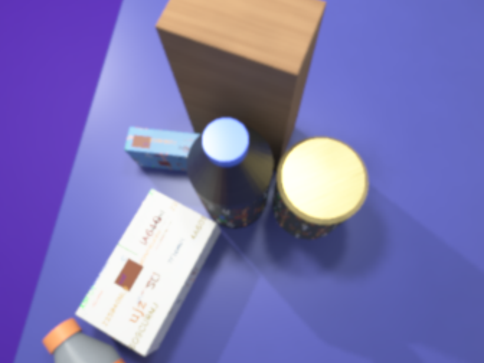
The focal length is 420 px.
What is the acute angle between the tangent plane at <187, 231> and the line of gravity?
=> approximately 90°
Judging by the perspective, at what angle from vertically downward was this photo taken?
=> approximately 14°
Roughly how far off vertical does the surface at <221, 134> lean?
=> approximately 90°
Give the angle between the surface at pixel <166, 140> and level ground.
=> approximately 0°
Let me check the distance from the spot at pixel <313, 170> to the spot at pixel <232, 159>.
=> approximately 3.6 in
